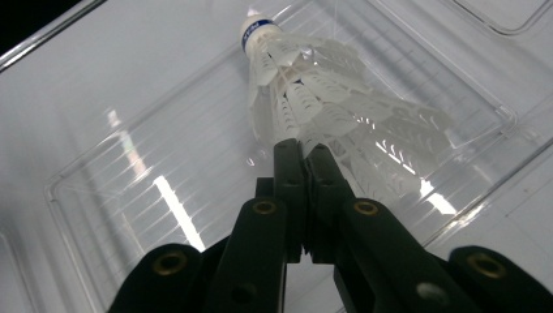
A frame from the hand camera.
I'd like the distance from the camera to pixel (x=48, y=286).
About 0.172 metres.
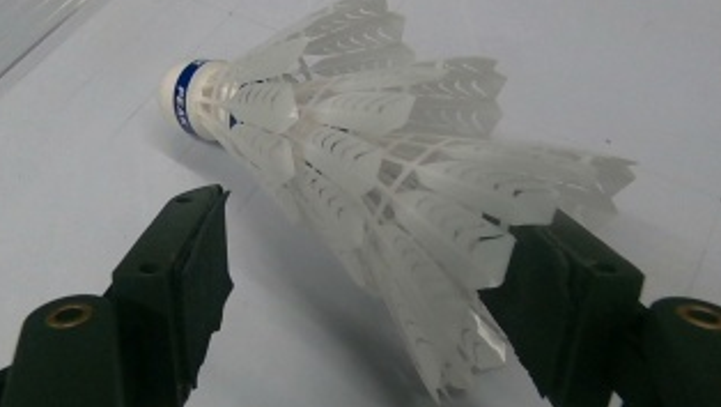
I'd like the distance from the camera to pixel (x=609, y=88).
About 0.172 metres.
